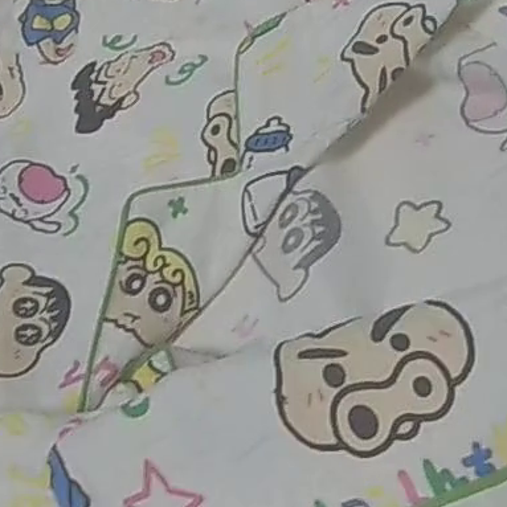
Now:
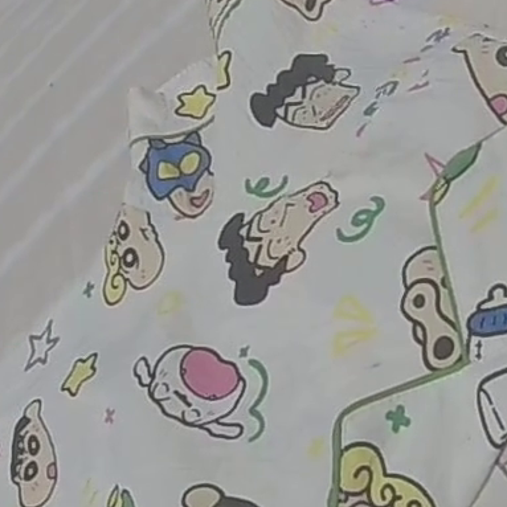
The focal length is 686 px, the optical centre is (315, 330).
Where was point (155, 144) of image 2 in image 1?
[35, 2]
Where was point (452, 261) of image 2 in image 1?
[243, 98]
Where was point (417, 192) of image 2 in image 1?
[231, 50]
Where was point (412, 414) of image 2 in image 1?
[189, 205]
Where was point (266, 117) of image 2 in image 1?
out of view
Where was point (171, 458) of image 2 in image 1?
out of view
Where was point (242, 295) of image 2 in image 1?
[82, 125]
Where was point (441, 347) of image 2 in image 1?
[226, 166]
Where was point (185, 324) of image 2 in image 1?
[31, 145]
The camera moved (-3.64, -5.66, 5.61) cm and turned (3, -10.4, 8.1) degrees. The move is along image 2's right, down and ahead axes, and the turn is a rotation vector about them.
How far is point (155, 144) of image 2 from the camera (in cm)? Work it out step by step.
In image 1: (35, 2)
Lens distortion: too large to triangulate
Depth by eye ≈ 33.6 cm
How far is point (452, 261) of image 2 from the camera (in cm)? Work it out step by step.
In image 1: (243, 98)
Lens distortion: too large to triangulate
Depth by eye ≈ 22.0 cm
